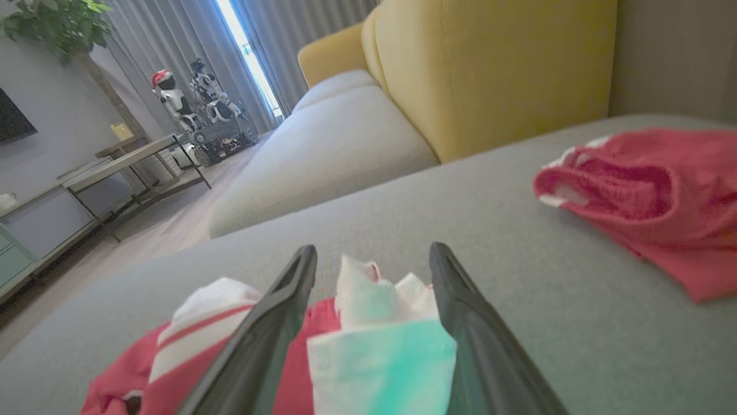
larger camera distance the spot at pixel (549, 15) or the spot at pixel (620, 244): spot at pixel (549, 15)
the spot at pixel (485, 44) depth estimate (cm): 43.4
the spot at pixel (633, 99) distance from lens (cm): 45.6
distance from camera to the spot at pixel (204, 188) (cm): 232.1
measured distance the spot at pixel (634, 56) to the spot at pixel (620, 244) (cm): 44.2
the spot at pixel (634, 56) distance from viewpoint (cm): 42.6
